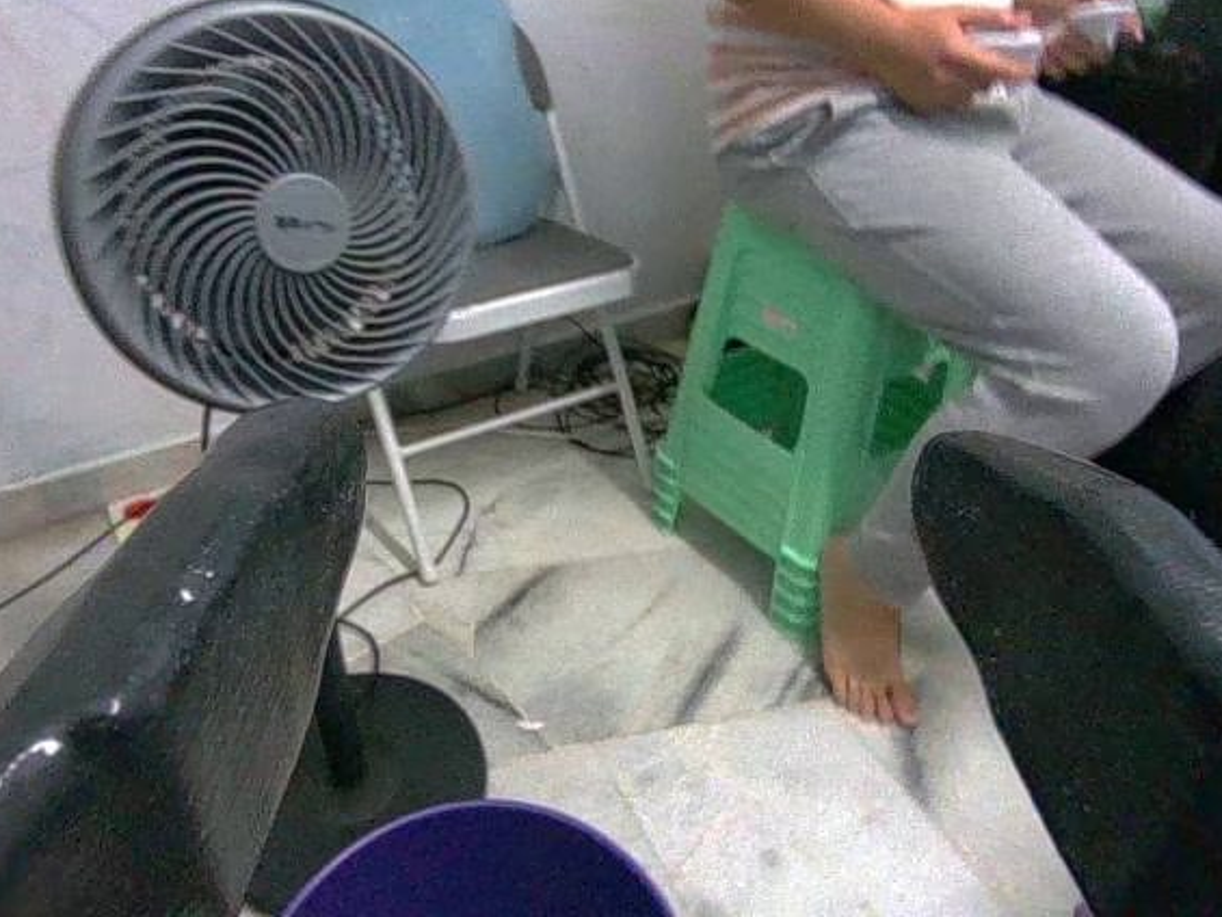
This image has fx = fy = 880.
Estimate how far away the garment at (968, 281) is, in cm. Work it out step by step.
Real span: about 41.8 cm
Edge pixels: (831, 104), (1100, 451)
Span in pixels = sqrt((1100 - 831)^2 + (451 - 104)^2) = 439 px
Distance = focal length * real span / span in pixels = 880 * 41.8 / 439 = 83.8 cm
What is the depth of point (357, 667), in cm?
106.2
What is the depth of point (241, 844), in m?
0.072
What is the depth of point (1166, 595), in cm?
6.5
